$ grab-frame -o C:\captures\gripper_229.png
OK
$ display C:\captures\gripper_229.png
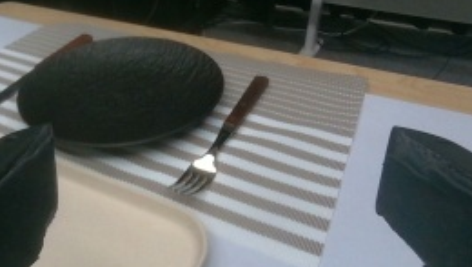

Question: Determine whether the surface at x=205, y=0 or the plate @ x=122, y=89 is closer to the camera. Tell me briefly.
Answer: The plate @ x=122, y=89, by the look of it.

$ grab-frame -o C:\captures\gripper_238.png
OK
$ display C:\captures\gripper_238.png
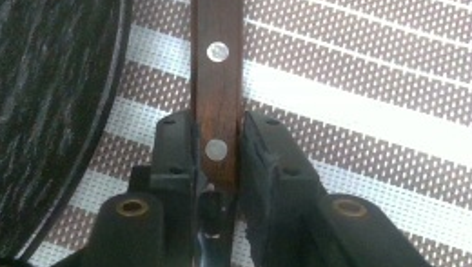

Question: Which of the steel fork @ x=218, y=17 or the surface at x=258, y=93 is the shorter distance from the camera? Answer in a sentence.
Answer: The steel fork @ x=218, y=17 sits closer.

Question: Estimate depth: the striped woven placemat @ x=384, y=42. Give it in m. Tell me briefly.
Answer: About 0.124m.

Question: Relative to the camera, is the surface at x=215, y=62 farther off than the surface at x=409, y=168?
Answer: No.

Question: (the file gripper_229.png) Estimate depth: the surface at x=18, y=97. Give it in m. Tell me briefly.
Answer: Estimated at 0.361m.

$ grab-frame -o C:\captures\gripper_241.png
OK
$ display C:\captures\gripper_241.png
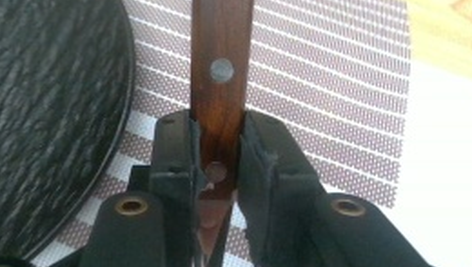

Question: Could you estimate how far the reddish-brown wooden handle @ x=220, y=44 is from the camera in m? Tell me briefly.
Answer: Depth: 0.081m.

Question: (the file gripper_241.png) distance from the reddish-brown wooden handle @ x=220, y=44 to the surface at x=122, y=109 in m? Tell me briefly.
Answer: 0.087m or so.

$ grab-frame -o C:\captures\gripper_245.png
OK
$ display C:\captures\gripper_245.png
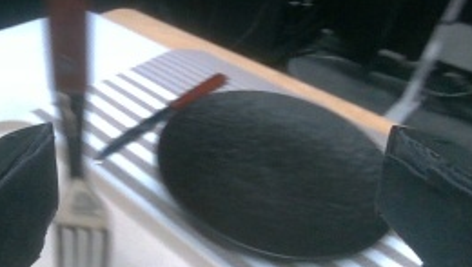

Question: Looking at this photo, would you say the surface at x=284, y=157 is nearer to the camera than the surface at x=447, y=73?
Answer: Yes.

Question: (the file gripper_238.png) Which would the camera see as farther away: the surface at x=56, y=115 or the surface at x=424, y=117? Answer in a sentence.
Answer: That's the surface at x=424, y=117.

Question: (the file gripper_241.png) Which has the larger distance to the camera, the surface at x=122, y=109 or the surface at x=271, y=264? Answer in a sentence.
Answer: That's the surface at x=122, y=109.

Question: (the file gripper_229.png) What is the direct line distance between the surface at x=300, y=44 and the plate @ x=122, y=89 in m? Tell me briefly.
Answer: About 1.627m apart.

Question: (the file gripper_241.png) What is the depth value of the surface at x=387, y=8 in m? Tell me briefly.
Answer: Roughly 0.260m from the viewpoint.

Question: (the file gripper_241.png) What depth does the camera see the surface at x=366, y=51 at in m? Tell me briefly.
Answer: Looks like 0.228m.

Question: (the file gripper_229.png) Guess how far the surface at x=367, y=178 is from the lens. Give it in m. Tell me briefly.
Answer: Maybe 0.334m.

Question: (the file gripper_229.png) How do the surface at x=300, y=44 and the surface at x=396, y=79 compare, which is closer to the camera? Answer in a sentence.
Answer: The closer one is the surface at x=396, y=79.

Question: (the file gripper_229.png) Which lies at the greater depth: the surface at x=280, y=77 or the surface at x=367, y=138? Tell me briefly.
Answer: Probably the surface at x=280, y=77.

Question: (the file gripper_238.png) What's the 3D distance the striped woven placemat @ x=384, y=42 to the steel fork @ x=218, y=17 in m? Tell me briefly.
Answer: approx 0.056m

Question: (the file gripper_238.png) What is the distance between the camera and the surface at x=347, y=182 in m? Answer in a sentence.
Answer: Its depth is about 0.116m.

